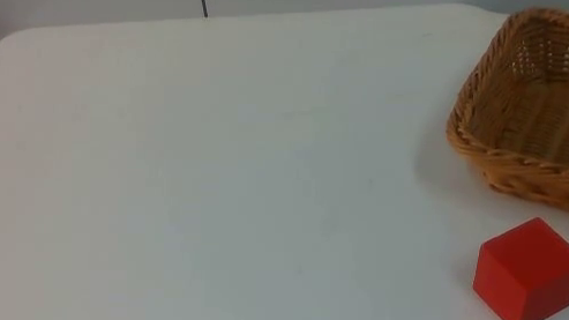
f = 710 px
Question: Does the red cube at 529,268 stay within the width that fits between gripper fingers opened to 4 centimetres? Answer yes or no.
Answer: No.

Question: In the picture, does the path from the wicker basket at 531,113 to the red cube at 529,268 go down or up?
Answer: Down.

